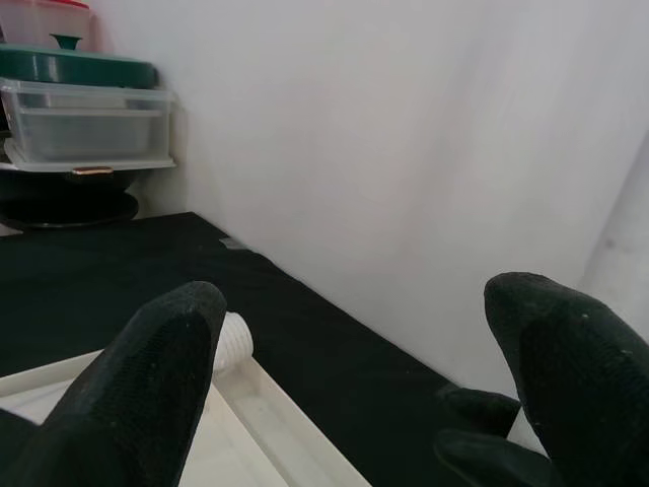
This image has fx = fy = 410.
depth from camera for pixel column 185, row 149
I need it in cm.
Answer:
The depth is 93.4 cm.
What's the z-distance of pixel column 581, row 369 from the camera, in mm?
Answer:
I'd estimate 69 mm.
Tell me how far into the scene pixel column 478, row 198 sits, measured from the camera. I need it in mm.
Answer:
I'd say 471 mm.
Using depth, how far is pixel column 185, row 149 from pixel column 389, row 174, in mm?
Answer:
It's about 571 mm.
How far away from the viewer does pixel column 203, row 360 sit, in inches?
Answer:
Roughly 3.2 in.
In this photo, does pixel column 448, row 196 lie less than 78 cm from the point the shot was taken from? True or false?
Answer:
True
